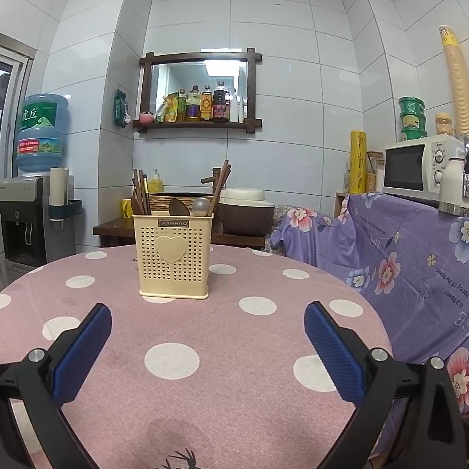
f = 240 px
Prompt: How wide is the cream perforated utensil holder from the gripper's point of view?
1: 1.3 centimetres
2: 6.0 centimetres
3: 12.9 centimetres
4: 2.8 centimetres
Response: 3

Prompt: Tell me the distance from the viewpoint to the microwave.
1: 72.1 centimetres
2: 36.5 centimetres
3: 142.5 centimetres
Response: 1

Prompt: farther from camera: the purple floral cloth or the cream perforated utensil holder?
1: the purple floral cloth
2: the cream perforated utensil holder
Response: 1

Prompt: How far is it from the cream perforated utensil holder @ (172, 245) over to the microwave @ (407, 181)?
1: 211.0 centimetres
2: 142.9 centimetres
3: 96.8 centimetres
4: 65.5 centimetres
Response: 3

